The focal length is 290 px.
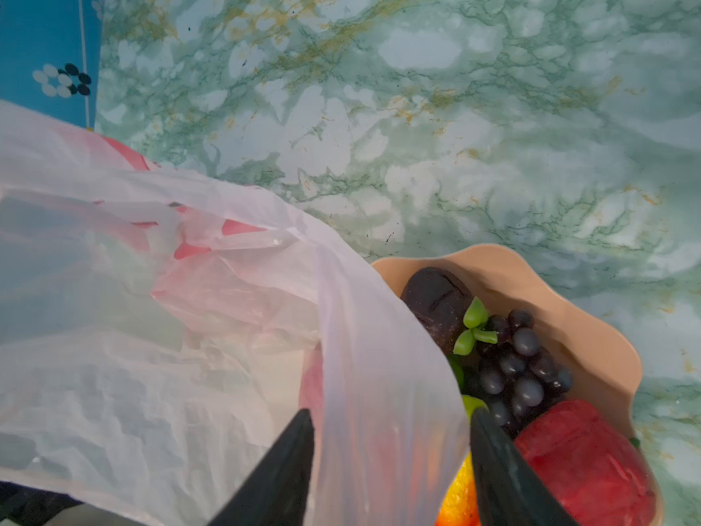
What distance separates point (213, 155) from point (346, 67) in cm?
21.2

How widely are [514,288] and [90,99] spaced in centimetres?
76.4

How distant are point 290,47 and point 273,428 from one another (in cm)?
37.4

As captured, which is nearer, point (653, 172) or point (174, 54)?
point (653, 172)

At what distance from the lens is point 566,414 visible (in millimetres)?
170

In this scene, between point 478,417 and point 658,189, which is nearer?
point 478,417

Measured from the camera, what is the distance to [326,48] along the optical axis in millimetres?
329

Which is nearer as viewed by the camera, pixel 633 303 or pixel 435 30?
pixel 633 303

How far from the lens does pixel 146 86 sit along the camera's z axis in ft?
1.568

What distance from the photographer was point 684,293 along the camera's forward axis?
0.616 feet

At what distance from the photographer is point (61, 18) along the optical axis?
1.830 ft

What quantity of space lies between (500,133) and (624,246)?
134 millimetres

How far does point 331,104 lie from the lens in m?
0.328

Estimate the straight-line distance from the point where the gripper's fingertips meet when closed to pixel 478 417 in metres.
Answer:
0.028

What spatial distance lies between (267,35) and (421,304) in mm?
363

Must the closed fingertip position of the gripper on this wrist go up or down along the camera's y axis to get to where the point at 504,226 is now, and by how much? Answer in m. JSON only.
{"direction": "up", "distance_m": 0.079}

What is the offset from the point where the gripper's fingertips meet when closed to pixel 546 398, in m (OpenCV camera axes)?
(0.122, 0.039, 0.091)

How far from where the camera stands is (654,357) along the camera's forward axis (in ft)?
0.650

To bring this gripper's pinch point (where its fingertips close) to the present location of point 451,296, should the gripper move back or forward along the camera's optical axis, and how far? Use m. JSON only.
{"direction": "forward", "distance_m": 0.105}

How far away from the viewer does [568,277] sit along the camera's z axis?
22.5 centimetres

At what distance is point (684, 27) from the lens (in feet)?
0.593

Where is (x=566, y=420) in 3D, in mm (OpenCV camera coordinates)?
(135, 92, 168)

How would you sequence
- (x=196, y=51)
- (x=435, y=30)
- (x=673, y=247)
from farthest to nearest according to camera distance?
(x=196, y=51) → (x=435, y=30) → (x=673, y=247)

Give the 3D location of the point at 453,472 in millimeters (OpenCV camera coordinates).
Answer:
(36, 68, 100)

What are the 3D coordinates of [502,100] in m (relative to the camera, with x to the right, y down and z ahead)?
(0.137, -0.137, 0.244)

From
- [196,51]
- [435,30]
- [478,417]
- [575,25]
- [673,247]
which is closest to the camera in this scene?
[478,417]

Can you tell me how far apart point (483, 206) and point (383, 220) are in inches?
3.93
